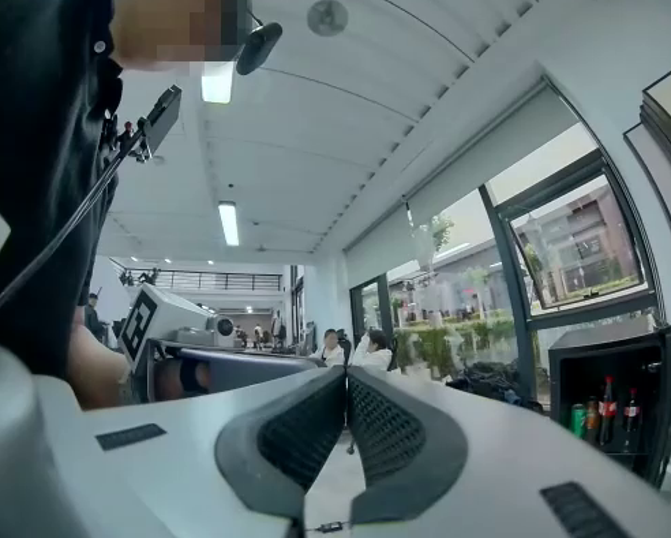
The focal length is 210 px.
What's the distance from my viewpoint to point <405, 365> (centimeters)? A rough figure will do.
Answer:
About 224 centimeters.
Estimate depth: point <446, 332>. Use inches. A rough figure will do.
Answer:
About 70 inches.
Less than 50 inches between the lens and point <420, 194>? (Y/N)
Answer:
N.
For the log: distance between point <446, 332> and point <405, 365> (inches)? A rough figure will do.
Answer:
About 29 inches.
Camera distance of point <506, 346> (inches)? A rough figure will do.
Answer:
About 47 inches.
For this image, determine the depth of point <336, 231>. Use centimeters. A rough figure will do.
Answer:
About 327 centimeters.
